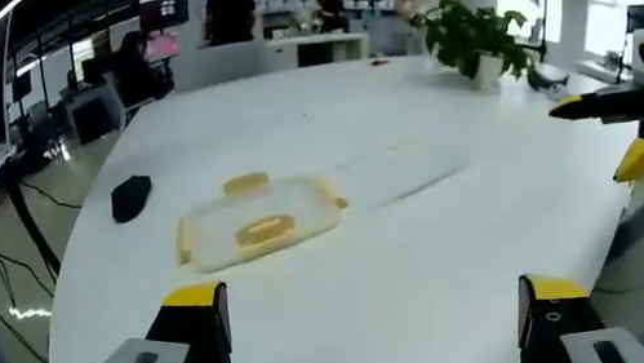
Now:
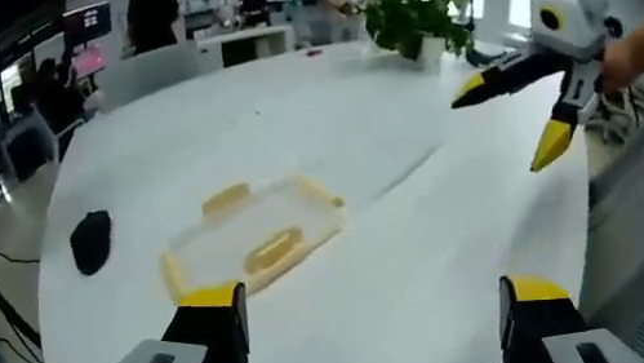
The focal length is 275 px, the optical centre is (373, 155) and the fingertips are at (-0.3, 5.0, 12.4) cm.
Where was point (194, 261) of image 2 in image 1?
[207, 227]
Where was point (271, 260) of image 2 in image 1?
[261, 237]
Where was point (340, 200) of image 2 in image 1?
[343, 202]
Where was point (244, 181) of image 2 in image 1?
[264, 171]
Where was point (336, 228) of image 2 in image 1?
[333, 224]
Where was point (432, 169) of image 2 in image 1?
[452, 187]
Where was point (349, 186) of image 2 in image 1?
[362, 190]
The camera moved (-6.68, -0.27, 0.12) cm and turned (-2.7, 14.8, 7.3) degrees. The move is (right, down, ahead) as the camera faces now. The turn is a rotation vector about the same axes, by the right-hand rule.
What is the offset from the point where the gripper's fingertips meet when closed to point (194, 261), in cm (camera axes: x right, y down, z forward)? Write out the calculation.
Match in image 1: (207, 227)
Lens distortion: large, but it mostly cancels out here
Without the rotation = (207, 227) rotated by (2.7, -14.8, -7.3) degrees = (106, 257)
Parallax in x = 106 − 194 = -88 px
Pixels from centre = 106 − 373 = -267 px
Depth = (focal length × move right − pixels from centre × move ahead) ÷ parallax = (275 × (-6.68) − (-267) × 0.12) ÷ (-88) = (-1837 − (-32.04)) ÷ (-88) = -1804.96 ÷ (-88) = 20.5 cm
Right of the camera ≈ -16.9 cm
Down from the camera ≈ 10.1 cm
Offset = (right, down, depth) − fingertips = (-16.9, 10.1, 20.5) − (-0.3, 5.0, 12.4) = (-16.6, 5.1, 8.1) cm
Is that point where the fingertips would close? no
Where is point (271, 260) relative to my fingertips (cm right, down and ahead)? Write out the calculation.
Match in image 1: (261, 237)
Lens distortion: large, but it mostly cancels out here
Without the rotation = (261, 237) rotated by (2.7, -14.8, -7.3) degrees = (182, 254)
Parallax in x = 182 − 271 = -89 px
Pixels from centre = 182 − 373 = -191 px
Depth = (focal length × move right − pixels from centre × move ahead) ÷ parallax = (275 × (-6.68) − (-191) × 0.12) ÷ (-89) = (-1837 − (-22.92)) ÷ (-89) = -1814.08 ÷ (-89) = 20.4 cm
Right of the camera ≈ -8.4 cm
Down from the camera ≈ 8.7 cm
Offset = (right, down, depth) − fingertips = (-8.4, 8.7, 20.4) − (-0.3, 5.0, 12.4) = (-8.1, 3.7, 8.0) cm
Is that point where the fingertips would close? no
